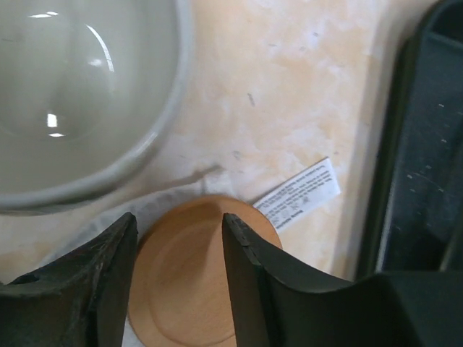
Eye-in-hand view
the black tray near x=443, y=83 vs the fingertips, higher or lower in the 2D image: higher
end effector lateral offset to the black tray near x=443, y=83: right 18.1 cm
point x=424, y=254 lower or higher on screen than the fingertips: lower
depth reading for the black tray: 21.4 cm
